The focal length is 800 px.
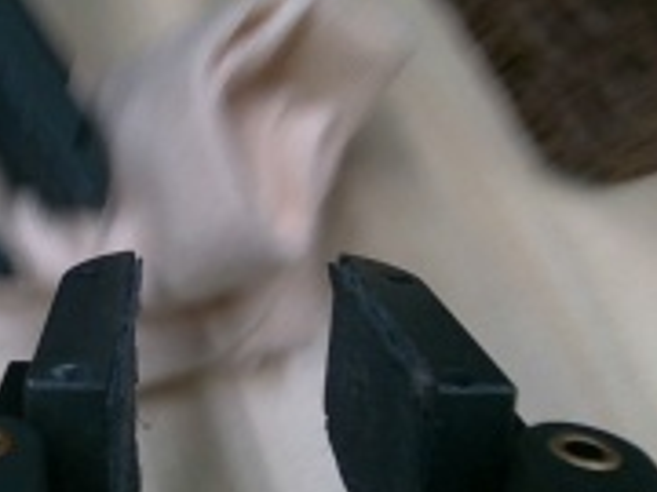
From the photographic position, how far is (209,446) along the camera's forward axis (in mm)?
133

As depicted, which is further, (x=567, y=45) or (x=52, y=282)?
(x=567, y=45)

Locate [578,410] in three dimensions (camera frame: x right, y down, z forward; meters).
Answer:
(0.043, 0.030, 0.154)

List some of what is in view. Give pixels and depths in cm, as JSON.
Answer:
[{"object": "sock", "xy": [242, 165], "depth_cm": 9.9}]

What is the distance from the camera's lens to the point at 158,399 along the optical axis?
134 millimetres

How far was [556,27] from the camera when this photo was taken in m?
0.160

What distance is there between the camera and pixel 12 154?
0.110 m

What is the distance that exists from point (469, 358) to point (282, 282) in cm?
6.2

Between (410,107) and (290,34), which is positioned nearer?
(290,34)

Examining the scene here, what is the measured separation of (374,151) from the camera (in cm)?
16.8

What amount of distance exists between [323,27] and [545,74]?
0.224 feet

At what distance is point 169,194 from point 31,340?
41mm

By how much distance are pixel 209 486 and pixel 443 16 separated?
0.116 meters

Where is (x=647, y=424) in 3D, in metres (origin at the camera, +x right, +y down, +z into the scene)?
(0.056, 0.032, 0.156)

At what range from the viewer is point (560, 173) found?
0.576 feet

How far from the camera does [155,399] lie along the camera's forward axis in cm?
13.4

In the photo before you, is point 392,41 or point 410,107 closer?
point 392,41

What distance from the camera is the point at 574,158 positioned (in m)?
0.165
